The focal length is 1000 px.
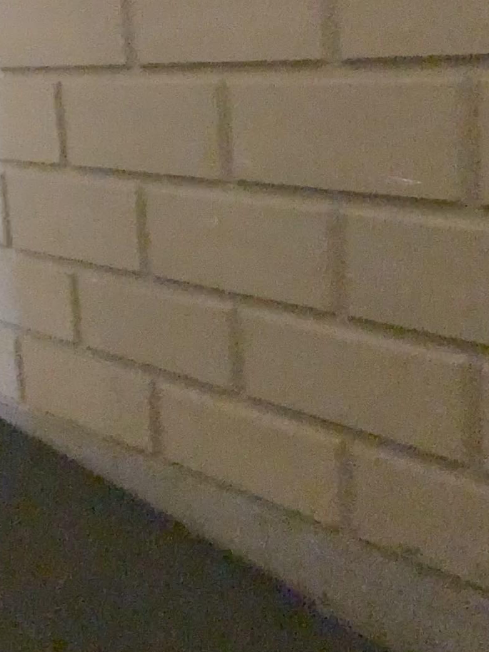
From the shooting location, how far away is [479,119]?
1.89 metres

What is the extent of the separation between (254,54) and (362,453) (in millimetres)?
944

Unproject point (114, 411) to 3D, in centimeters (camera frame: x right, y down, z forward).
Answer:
(-38, 25, 297)

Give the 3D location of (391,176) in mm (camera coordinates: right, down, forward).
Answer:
(305, -310, 2069)

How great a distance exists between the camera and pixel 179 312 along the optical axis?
2653 mm

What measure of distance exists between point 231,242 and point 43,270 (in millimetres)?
846

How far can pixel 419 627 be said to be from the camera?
2.31 m

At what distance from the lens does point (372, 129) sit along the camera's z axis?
207cm

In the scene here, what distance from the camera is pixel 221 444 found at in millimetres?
2673

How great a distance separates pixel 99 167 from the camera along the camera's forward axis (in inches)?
108

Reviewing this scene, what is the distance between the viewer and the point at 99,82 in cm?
265

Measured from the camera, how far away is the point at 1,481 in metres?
2.98

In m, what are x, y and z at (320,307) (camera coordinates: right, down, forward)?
(0.17, -0.04, 2.30)

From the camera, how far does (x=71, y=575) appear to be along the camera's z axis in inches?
101
